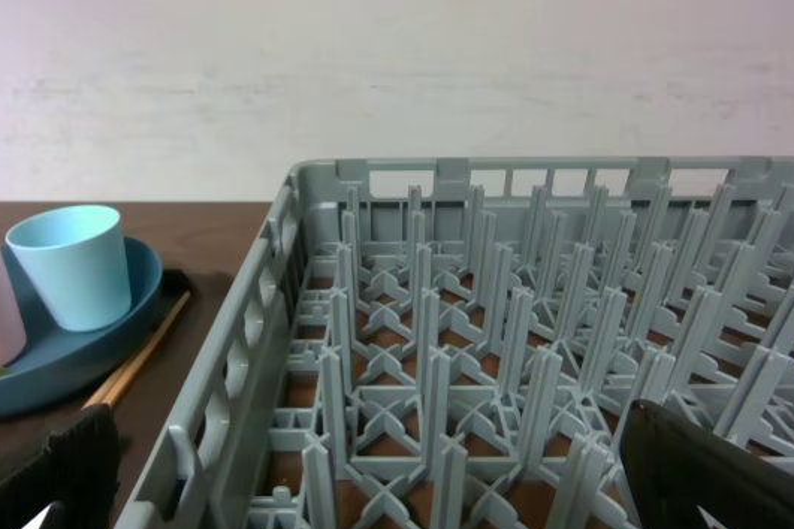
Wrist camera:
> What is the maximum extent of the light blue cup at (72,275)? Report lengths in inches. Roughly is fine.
Around 4in, longest side.
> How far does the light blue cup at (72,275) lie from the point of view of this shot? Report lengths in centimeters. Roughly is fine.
Somewhere near 34cm.
